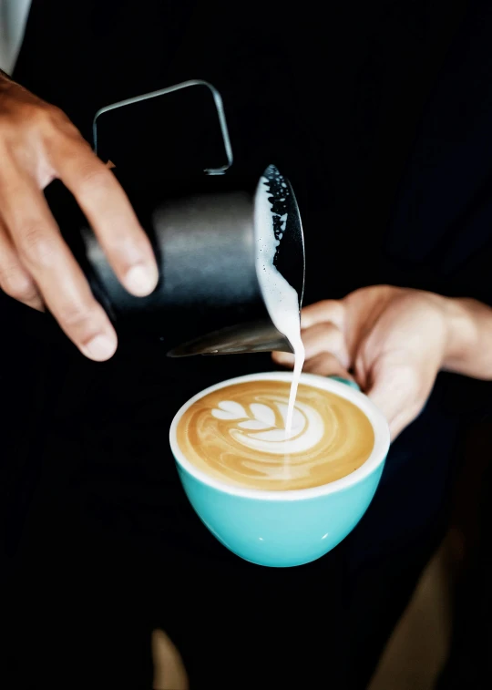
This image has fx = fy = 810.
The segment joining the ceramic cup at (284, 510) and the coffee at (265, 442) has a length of 2.3 inches.
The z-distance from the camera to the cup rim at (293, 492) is 13.5 inches.
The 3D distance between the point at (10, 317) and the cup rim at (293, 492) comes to 12.7 inches.
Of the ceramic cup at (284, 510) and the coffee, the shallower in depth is the ceramic cup.
